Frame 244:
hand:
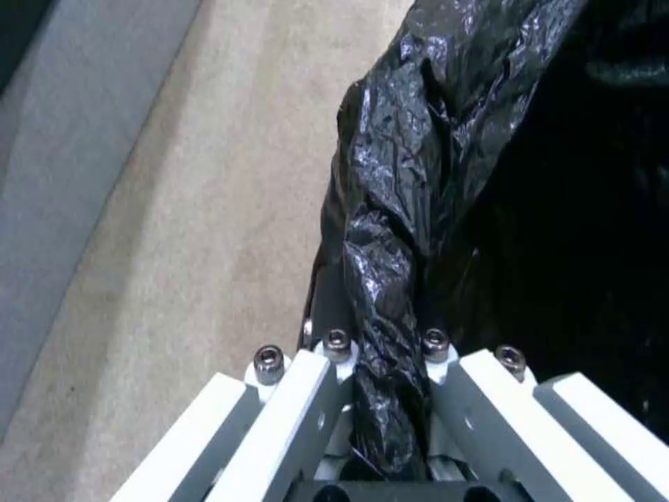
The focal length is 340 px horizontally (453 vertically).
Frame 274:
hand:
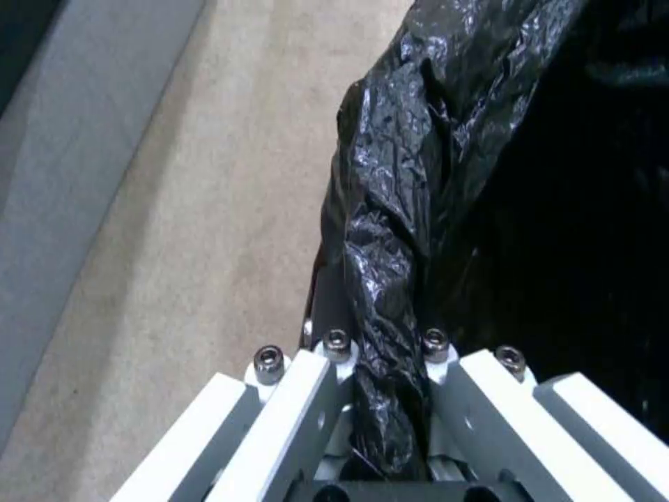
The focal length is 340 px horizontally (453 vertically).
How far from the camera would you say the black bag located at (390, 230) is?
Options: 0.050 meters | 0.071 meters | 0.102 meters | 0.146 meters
0.102 meters
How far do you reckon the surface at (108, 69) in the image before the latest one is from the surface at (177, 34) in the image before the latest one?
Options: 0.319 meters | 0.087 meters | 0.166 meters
0.166 meters
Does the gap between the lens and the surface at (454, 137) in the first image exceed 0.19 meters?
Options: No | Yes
No
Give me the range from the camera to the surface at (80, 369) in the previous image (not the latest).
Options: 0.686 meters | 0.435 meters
0.435 meters
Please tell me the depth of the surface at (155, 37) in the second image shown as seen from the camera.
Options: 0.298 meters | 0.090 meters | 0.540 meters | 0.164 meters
0.540 meters
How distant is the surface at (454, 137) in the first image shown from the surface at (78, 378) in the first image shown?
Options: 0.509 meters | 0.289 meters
0.509 meters
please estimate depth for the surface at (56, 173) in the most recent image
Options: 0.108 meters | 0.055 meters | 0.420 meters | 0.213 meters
0.420 meters
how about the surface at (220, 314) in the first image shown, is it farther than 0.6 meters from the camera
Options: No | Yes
No
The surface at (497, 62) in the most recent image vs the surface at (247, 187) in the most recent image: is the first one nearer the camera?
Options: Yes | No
Yes
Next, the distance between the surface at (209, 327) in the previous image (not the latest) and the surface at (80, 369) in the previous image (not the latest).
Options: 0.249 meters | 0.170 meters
0.170 meters
